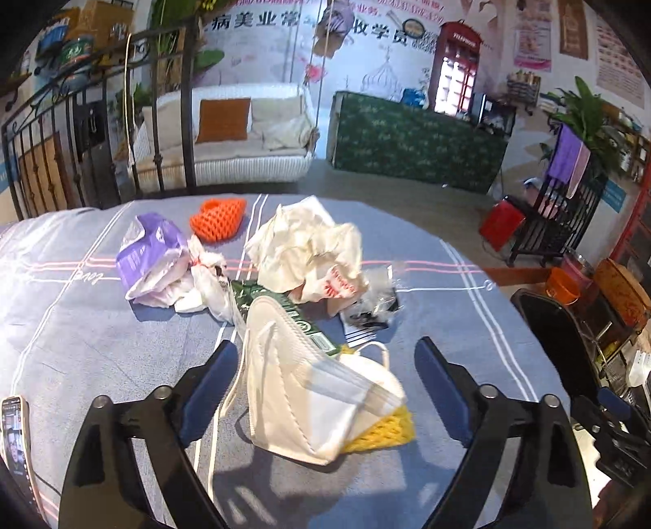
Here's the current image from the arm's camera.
Question: What's the depth of point (430, 226) in this frame?
Answer: 1.551 meters

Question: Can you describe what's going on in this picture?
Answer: A robot gripper with two dark fingers is held over a cluttered table covered with a blue-grey striped cloth, in a room with a white sofa and a decorated wall.

Question: Checking: how far is the white face mask at (309, 399) from my camera right now?
Answer: 0.112 meters

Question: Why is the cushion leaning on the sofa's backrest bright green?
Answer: It isn't green; it's brown.

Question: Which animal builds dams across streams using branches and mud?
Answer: A beaver.

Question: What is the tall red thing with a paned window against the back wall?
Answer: A phone-booth-style decoration.

